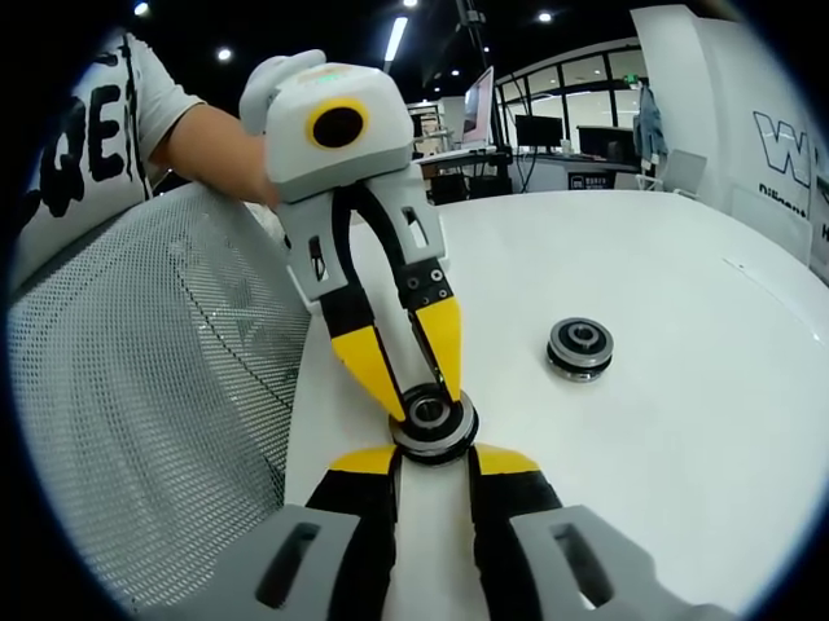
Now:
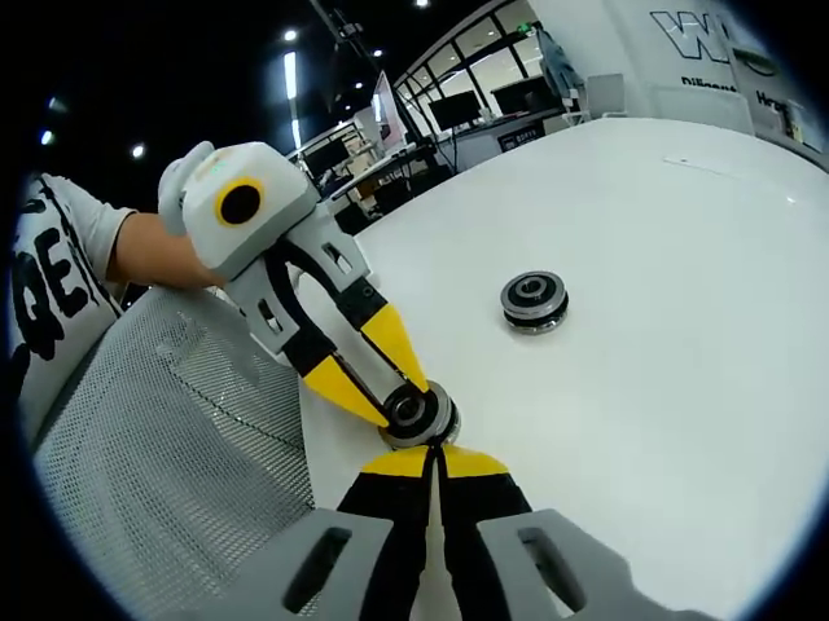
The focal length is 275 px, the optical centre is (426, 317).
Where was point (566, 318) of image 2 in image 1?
[602, 377]
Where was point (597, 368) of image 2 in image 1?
[619, 435]
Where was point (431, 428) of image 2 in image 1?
[447, 440]
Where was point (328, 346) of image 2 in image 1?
[369, 313]
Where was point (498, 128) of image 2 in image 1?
[572, 164]
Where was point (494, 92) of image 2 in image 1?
[580, 128]
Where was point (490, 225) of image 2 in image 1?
[550, 255]
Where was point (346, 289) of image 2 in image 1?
[414, 263]
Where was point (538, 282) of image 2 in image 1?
[590, 332]
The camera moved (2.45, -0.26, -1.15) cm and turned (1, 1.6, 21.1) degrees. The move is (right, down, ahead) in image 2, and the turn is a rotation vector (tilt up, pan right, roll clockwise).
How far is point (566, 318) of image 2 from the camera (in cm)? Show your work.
In image 1: (602, 377)
Lens distortion: too large to triangulate
Estimated depth: about 15.4 cm
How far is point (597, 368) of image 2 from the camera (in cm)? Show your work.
In image 1: (619, 435)
Lens distortion: too large to triangulate
Estimated depth: about 12.0 cm
